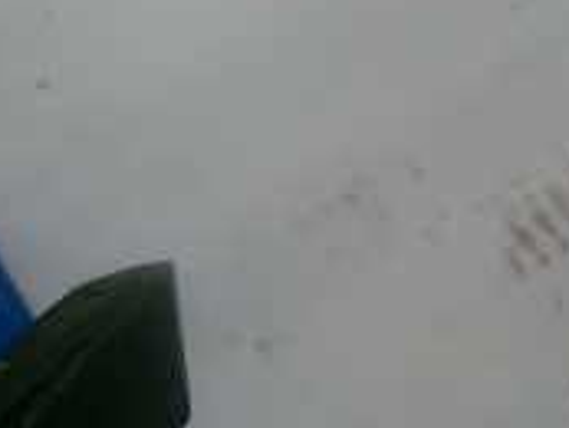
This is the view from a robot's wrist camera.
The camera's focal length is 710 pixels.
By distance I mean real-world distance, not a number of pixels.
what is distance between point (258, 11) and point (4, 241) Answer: approx. 0.155 m
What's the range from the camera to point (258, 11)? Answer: approx. 0.333 m
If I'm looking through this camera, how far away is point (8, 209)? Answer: approx. 0.349 m
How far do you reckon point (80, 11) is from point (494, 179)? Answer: approx. 0.203 m
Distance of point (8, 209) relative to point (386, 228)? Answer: approx. 0.172 m
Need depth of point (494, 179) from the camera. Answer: approx. 0.306 m
